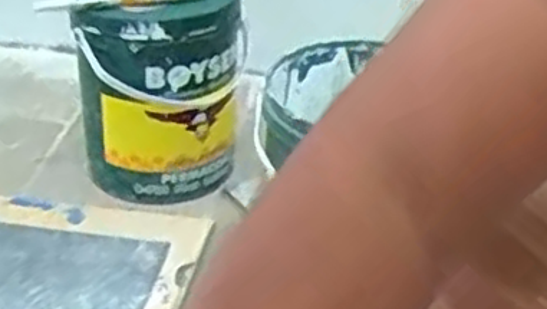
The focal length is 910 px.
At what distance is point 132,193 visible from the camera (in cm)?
95.4

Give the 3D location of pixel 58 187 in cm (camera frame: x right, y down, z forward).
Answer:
(-24.2, 3.7, 101.0)

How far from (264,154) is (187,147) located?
17.4 centimetres

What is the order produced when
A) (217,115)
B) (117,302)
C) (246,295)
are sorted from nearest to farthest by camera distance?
(246,295)
(117,302)
(217,115)

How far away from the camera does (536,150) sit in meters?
0.311

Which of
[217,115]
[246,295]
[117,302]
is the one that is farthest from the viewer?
[217,115]

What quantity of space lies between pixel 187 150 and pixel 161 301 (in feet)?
0.581

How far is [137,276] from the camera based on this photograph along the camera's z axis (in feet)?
2.800

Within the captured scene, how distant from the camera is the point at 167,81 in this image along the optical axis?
2.866 feet

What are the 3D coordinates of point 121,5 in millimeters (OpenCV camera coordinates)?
(-144, -141, 856)

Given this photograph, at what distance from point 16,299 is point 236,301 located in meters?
0.549

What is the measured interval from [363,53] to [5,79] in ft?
1.805

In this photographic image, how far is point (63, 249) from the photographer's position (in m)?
0.889

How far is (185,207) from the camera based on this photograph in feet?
3.126

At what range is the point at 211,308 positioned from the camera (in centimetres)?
32.1

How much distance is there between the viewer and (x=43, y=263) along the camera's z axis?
86.7 cm

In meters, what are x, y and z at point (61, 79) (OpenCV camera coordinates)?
(-0.278, -0.098, 1.181)

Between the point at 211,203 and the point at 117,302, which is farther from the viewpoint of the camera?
the point at 211,203

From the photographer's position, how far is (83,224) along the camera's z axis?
921 millimetres

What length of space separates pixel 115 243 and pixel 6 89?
367mm

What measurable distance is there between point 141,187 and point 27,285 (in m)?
0.166
